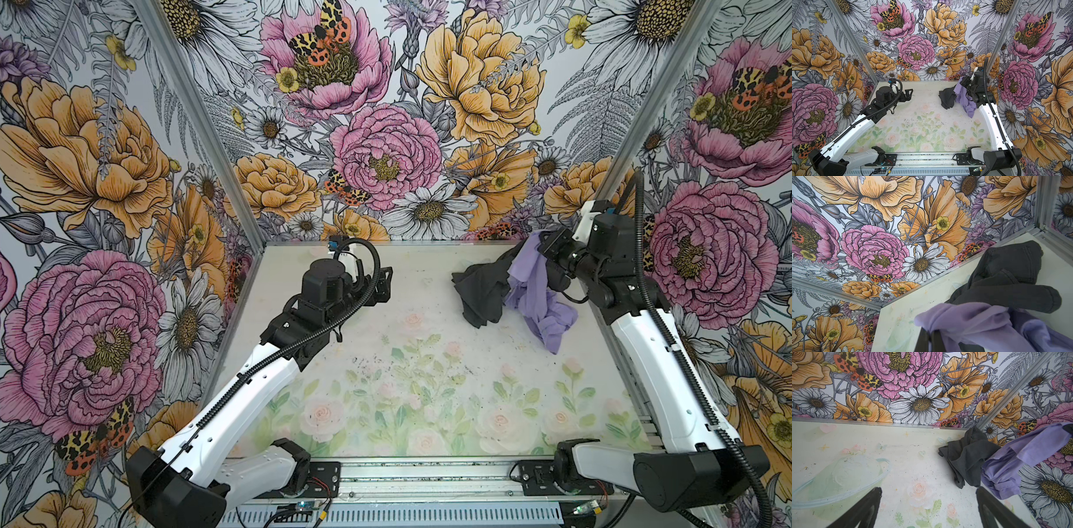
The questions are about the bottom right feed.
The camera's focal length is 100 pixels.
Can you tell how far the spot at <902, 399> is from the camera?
about 49.5 centimeters
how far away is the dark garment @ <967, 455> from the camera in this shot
about 45.1 centimeters
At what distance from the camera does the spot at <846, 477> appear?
about 33.9 centimeters
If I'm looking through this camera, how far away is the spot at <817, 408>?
about 42.6 centimeters
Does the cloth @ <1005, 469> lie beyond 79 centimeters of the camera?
no
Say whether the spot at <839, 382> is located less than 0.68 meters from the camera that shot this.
yes
